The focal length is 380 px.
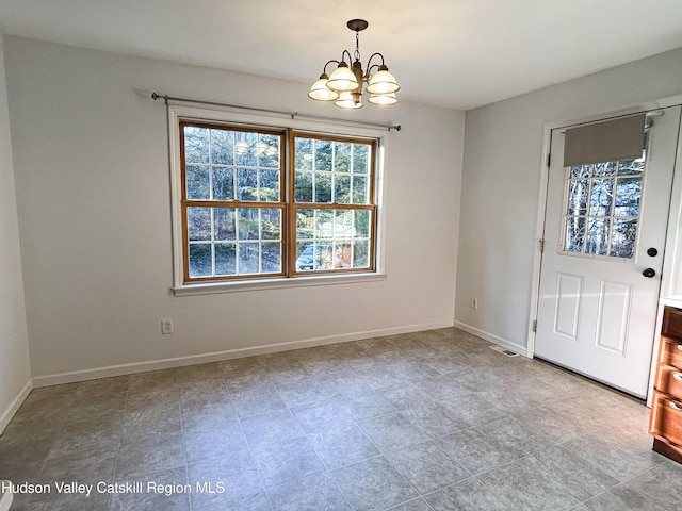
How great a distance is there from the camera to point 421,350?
368 centimetres

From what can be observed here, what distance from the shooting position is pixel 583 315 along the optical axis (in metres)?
3.11

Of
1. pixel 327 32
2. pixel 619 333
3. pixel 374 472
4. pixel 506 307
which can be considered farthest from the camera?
pixel 506 307

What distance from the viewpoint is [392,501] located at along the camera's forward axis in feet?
5.79

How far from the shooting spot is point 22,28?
240 cm

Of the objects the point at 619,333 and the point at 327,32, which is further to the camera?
the point at 619,333

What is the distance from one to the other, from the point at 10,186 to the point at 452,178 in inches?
152

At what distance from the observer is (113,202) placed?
2.88 metres

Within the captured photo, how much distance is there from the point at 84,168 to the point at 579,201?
383 centimetres

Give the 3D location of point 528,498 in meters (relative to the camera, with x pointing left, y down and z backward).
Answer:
(-0.88, 1.15, -1.79)

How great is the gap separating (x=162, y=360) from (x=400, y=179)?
110 inches

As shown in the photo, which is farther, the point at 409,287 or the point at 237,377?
the point at 409,287

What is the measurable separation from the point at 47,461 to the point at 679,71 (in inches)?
175

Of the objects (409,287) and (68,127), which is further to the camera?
(409,287)

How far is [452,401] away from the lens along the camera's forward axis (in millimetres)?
2703

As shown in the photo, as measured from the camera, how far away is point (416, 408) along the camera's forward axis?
2.61 metres

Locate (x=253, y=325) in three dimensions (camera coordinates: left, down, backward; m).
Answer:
(0.80, 0.64, -3.46)

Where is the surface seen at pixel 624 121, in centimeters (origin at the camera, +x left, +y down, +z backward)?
(-204, -96, -273)

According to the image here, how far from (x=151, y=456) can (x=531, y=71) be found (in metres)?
3.69

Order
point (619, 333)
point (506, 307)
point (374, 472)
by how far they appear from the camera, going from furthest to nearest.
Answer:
point (506, 307)
point (619, 333)
point (374, 472)

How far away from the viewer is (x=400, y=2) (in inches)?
79.6

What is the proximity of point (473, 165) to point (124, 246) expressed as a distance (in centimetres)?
345

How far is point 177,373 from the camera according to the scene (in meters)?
3.10
